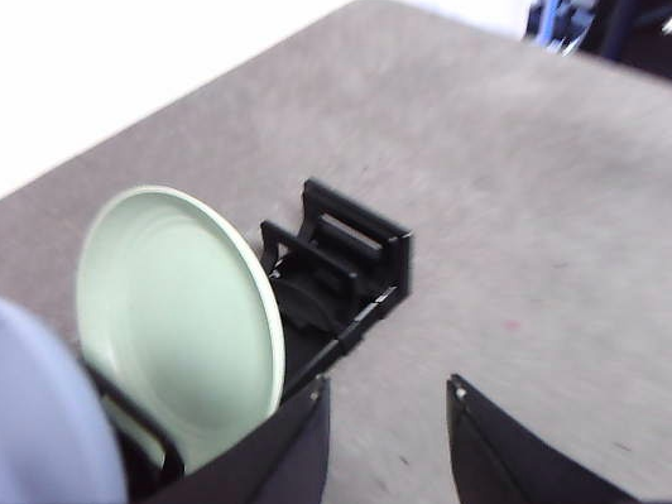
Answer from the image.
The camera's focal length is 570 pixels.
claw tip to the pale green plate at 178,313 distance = 320 mm
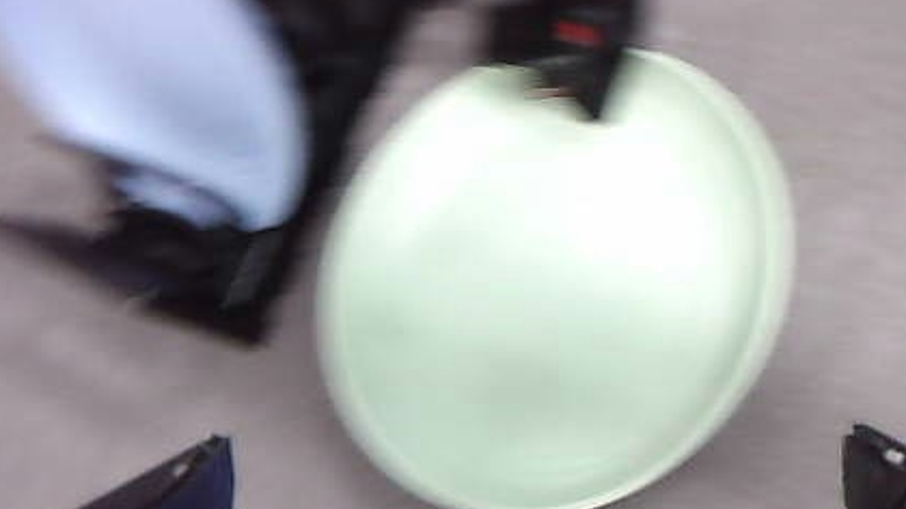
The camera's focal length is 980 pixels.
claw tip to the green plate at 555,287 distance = 283 mm
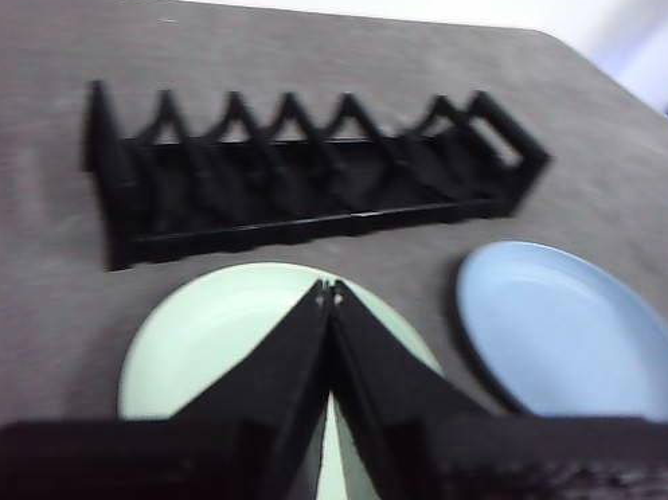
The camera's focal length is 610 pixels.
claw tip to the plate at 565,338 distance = 432 mm
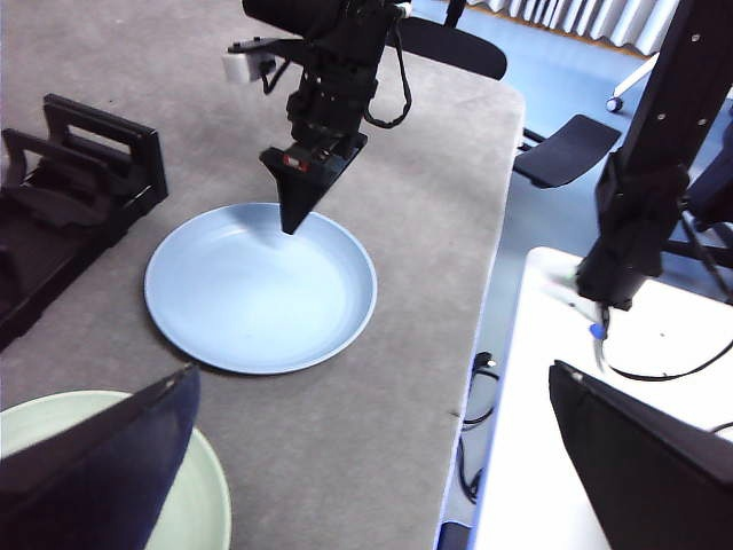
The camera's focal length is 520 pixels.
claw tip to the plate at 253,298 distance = 360 mm
